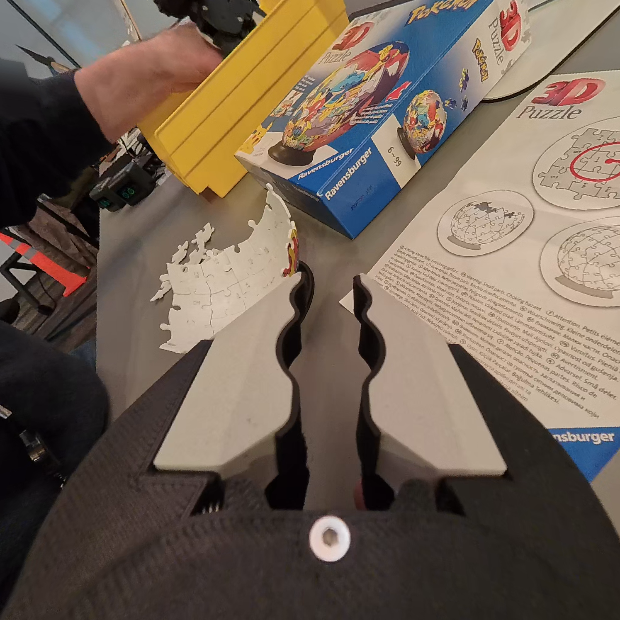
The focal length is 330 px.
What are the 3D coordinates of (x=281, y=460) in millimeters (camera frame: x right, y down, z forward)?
(-6, 33, 73)

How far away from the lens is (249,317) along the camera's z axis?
0.105m

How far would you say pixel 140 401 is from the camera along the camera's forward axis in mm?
78

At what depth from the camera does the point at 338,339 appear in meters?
0.205

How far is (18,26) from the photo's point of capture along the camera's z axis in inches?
136.15

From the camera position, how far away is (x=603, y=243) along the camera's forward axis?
0.142m

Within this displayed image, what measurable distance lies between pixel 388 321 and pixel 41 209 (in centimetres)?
240.7

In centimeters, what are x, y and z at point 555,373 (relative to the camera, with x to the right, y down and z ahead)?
(9.9, 2.5, 12.9)

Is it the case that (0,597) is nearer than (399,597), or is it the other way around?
(399,597)

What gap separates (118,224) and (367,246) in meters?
0.661

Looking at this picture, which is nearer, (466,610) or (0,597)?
(466,610)

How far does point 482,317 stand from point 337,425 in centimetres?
9.2

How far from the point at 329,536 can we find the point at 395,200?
0.754 ft

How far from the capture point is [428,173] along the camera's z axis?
0.776 ft

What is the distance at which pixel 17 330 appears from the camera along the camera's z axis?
12.52 inches

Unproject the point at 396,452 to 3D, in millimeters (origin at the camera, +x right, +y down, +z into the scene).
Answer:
(18, 29, 67)

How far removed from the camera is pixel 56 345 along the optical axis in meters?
2.820

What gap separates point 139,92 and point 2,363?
1.080 feet

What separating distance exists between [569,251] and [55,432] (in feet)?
1.212

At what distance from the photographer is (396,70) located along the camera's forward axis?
235mm
